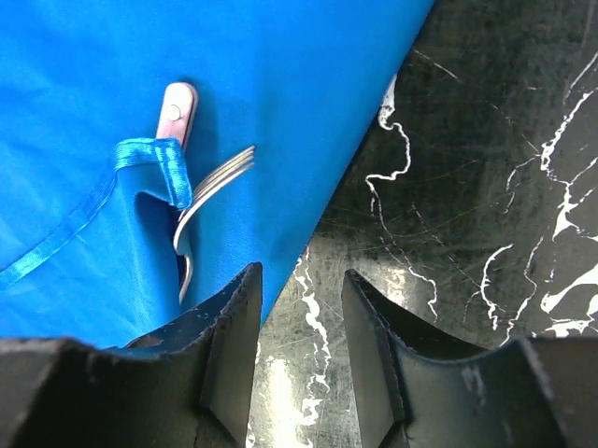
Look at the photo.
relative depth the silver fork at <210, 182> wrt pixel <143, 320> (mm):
-34
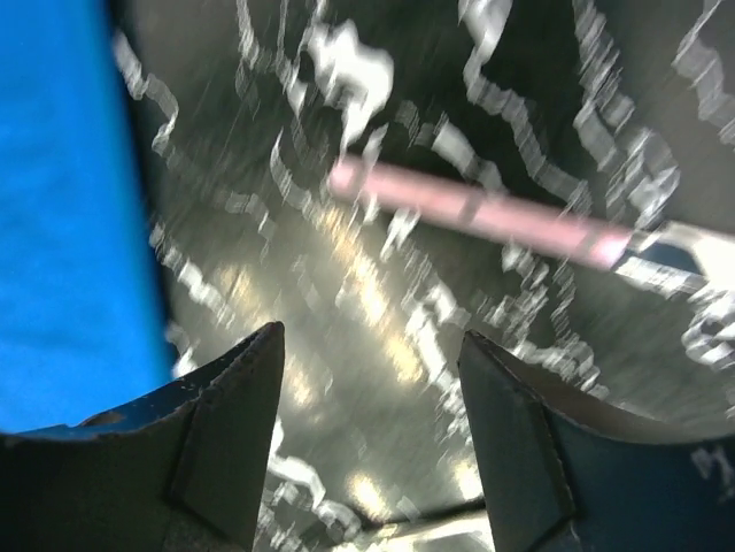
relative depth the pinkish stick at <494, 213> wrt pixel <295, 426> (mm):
-74
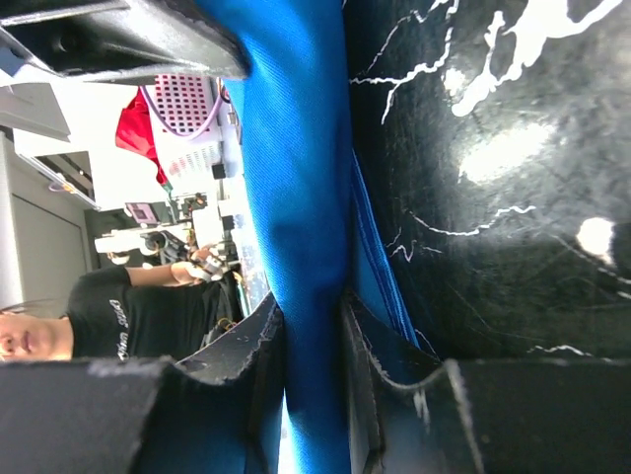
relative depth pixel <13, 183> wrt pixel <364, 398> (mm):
3114
